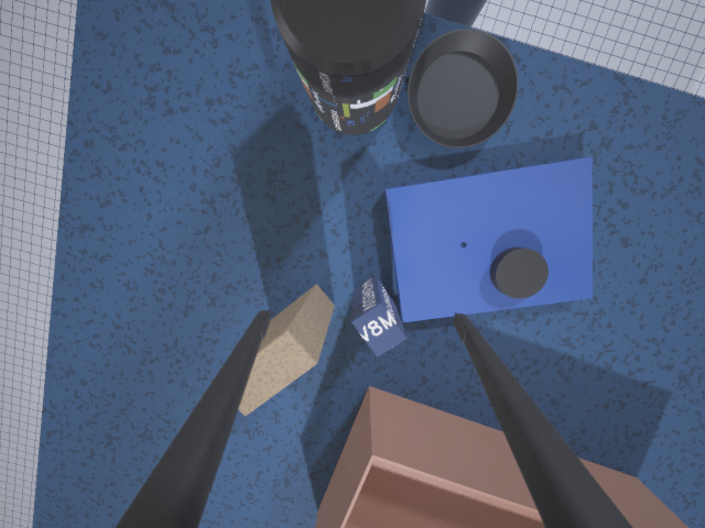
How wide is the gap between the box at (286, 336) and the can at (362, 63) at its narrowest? 14 cm
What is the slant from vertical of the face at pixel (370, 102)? 0°
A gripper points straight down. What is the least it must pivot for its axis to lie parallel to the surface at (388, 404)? 0°
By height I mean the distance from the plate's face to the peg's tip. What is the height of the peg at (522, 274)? 1 cm
